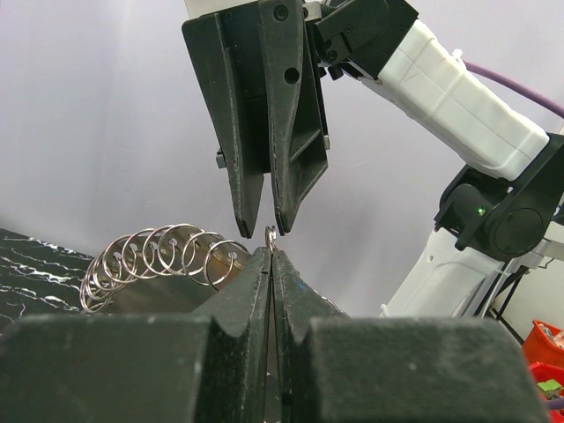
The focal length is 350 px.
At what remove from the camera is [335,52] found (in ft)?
0.852

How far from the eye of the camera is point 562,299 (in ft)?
7.603

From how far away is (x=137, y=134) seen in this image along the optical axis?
64.5 cm

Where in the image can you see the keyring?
(159, 256)

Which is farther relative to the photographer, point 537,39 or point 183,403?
point 537,39

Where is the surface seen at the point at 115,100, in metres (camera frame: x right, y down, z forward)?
(-0.294, -0.208, 0.628)

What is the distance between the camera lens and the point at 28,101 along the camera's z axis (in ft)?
2.123

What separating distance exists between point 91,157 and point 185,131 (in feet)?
0.651

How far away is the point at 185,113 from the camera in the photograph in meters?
0.628

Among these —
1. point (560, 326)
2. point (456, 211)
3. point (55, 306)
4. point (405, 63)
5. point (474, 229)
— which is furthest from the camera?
point (560, 326)

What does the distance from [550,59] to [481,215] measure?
1.386 feet

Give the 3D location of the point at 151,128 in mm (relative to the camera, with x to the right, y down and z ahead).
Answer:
(-232, -160, 640)

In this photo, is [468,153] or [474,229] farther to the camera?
[474,229]

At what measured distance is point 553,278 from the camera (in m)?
2.414

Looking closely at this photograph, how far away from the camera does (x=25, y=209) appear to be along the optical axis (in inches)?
28.34

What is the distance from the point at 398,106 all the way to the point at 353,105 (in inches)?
12.33

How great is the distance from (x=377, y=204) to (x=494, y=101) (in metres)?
0.374

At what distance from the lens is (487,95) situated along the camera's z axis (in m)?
0.302
